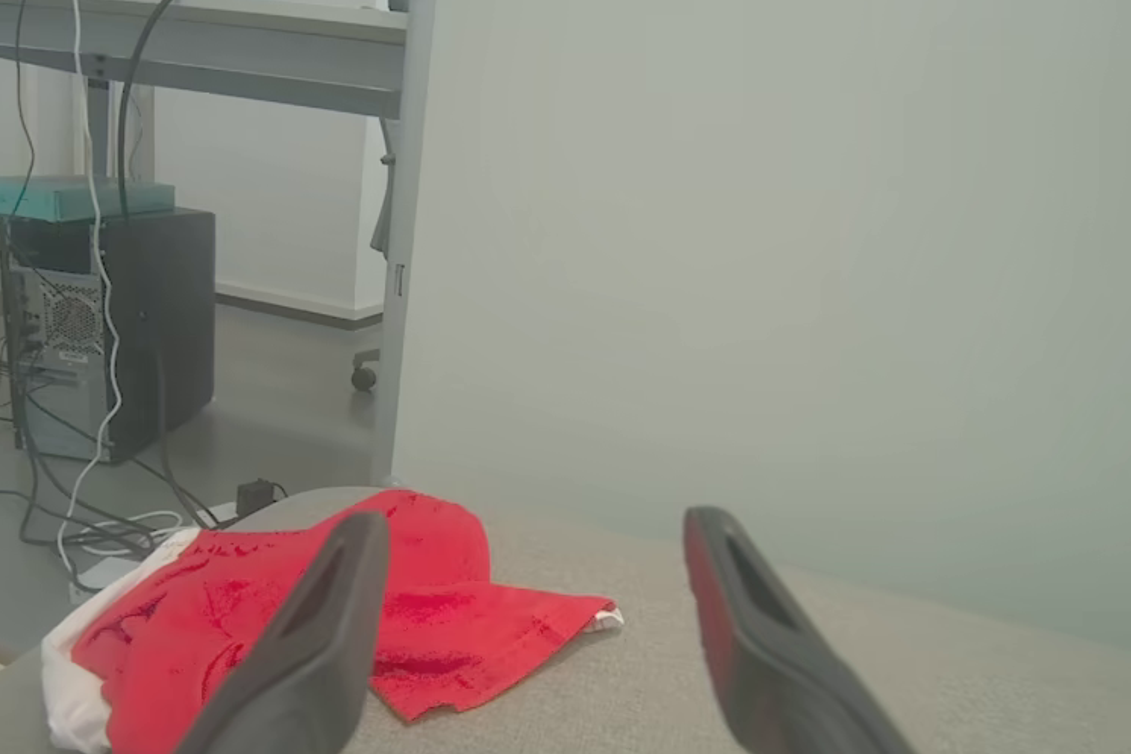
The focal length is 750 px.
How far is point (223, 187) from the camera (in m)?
2.88
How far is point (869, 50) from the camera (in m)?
0.68
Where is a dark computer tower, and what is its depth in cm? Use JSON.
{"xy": [155, 245], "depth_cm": 141.0}
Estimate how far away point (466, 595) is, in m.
0.39
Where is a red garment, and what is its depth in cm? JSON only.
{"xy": [470, 631], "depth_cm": 36.3}
